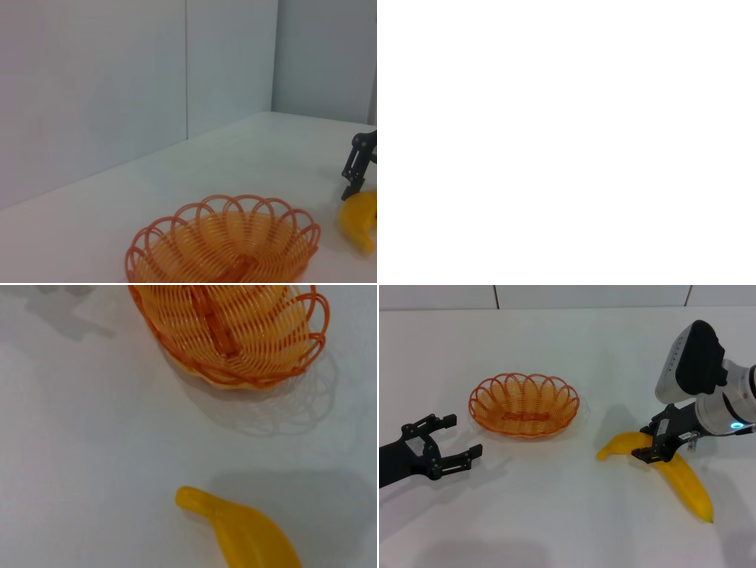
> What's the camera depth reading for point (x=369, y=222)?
37.0 cm
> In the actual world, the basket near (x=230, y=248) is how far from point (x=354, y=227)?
13.2 cm
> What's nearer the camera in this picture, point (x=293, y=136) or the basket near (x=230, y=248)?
the basket near (x=230, y=248)
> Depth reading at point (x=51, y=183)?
49.7 cm
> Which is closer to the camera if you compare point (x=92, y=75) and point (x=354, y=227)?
point (x=354, y=227)
